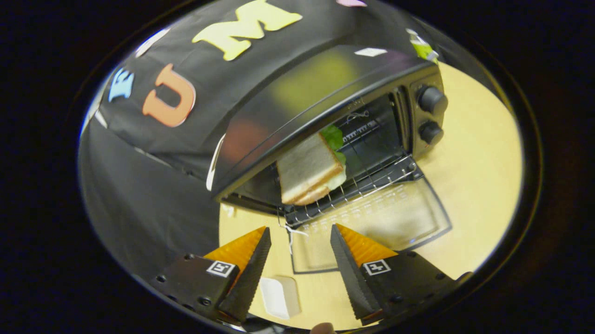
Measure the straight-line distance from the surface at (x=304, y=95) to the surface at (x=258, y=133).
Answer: 7.1 centimetres.
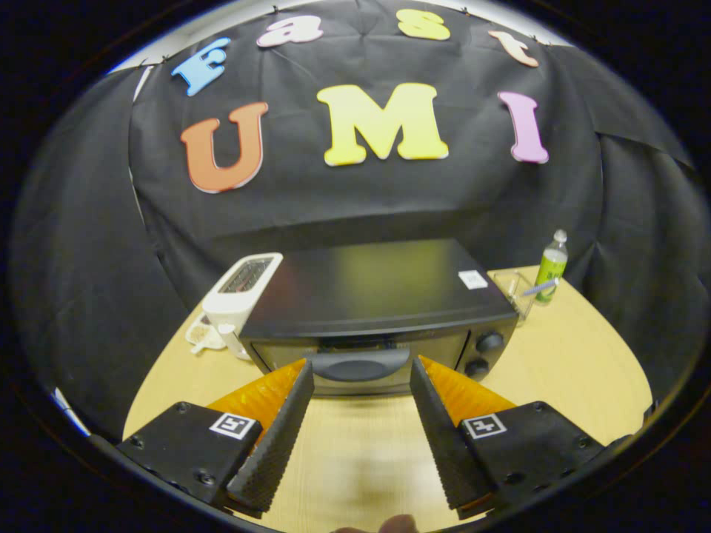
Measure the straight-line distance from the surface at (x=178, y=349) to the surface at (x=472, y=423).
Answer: 61.1 centimetres.
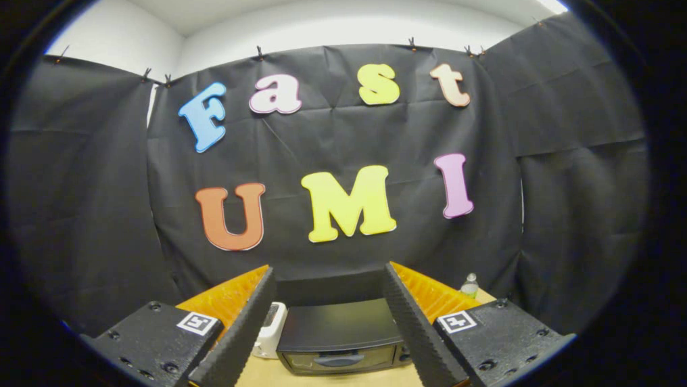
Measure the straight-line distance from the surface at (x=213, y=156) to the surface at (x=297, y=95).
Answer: 49.2 centimetres.
